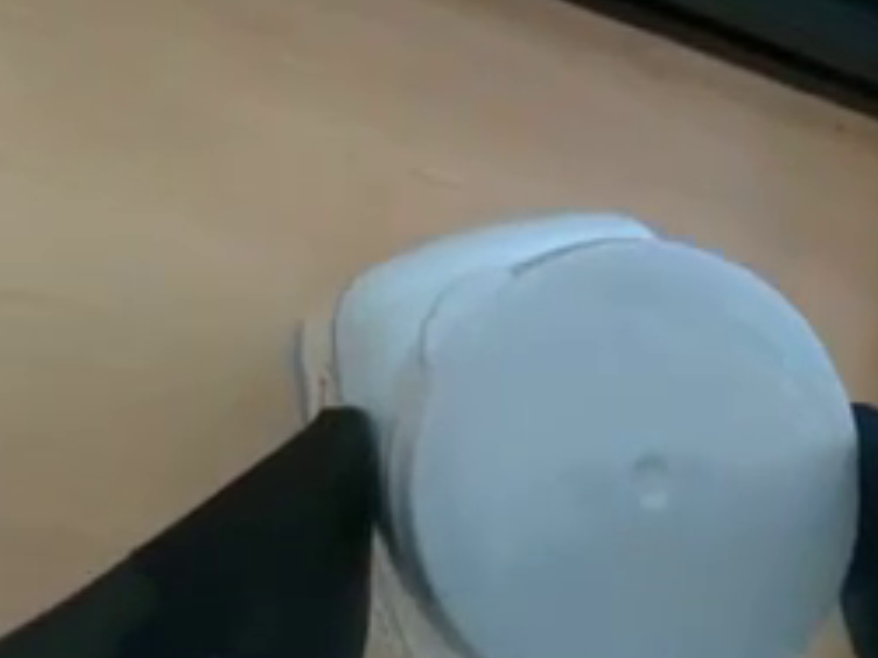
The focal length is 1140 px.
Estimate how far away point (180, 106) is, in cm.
16.6
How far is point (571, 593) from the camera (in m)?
0.098
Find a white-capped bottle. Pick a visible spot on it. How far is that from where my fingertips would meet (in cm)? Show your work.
Where the fingertips would meet: at (614, 471), depth ≈ 10.9 cm
White-capped bottle: at (606, 526), depth ≈ 9.9 cm
Ahead = object depth - fingertip depth = 9.9 - 10.9 = -1.0 cm
Right of the fingertips ≈ -0.2 cm
Down from the fingertips ≈ 0.3 cm
Straight-line distance = √(ahead² + right² + down²) = √((-1.0)² + (-0.2)² + 0.3²) = 1.1 cm
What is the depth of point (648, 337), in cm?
10.1
